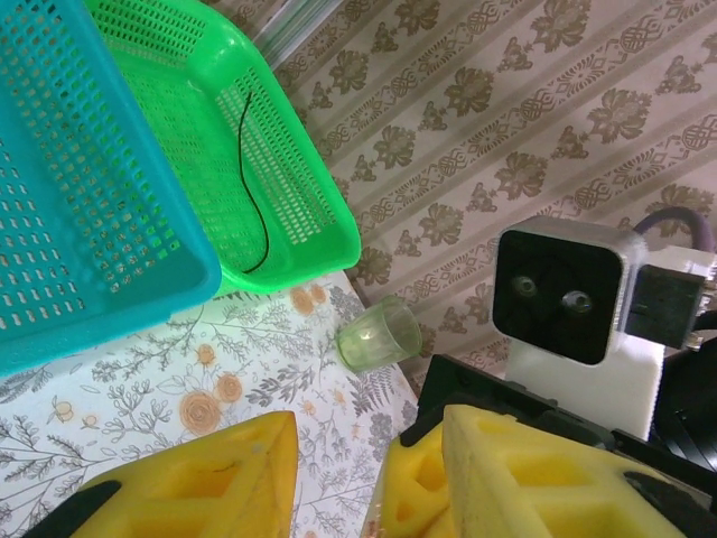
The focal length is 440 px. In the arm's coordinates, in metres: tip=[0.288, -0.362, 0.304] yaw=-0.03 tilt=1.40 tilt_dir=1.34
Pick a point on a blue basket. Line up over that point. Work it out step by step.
Blue basket: at (105, 249)
Going straight down, the gripper lands: below the image
Error right in the image ~ -0.044 m
Error up in the image ~ 0.229 m
Image right, in the arm's axes = (cos(yaw), sin(yaw)) = (cos(-0.03), sin(-0.03)) = (1.000, -0.030)
Image up, in the arm's axes = (-sin(yaw), cos(yaw)) = (0.030, 1.000)
Move = error right * image right + error up * image up = -0.044 * (1.000, -0.030) + 0.229 * (0.030, 1.000) = (-0.037, 0.230) m
Goal = tip + move = (0.288, -0.362) + (-0.037, 0.230) = (0.251, -0.132) m
Length of the move = sqrt((-0.037)**2 + 0.230**2) = 0.233 m
Lined up already (within 0.02 m)? 0.233 >= 0.02, so no
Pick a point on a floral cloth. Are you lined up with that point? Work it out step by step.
Floral cloth: at (244, 355)
Going straight down, the gripper lands: below the image
Error right in the image ~ 0.122 m
Error up in the image ~ 0.236 m
Image right, in the arm's axes = (cos(yaw), sin(yaw)) = (cos(-0.03), sin(-0.03)) = (1.000, -0.030)
Image up, in the arm's axes = (-sin(yaw), cos(yaw)) = (0.030, 1.000)
Move = error right * image right + error up * image up = 0.122 * (1.000, -0.030) + 0.236 * (0.030, 1.000) = (0.129, 0.232) m
Goal = tip + move = (0.288, -0.362) + (0.129, 0.232) = (0.417, -0.130) m
Length of the move = sqrt(0.129**2 + 0.232**2) = 0.265 m
Lined up (within 0.02 m)? 0.265 >= 0.02, so no
